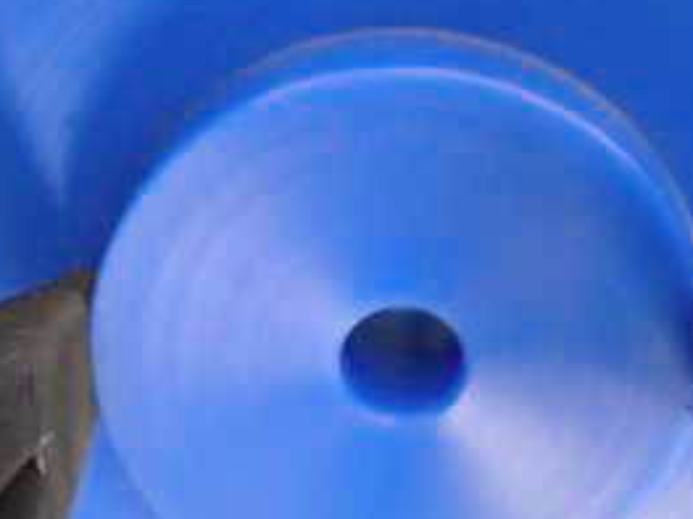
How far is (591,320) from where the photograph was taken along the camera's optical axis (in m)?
0.160

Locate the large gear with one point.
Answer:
[404, 130]

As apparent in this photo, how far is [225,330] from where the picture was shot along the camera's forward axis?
0.533 feet

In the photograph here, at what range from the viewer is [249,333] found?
0.533 feet

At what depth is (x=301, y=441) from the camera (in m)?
0.167

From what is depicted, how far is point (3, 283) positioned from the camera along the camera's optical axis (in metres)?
0.182

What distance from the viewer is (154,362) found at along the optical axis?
0.537 ft

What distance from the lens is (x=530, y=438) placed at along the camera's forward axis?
165 mm

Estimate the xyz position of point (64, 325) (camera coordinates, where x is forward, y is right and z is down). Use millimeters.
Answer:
(153, -25, 6)

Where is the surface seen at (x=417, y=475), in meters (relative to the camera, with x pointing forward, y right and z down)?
(0.168, 0.007, 0.022)

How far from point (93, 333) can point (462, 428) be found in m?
0.037

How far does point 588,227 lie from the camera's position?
157 mm
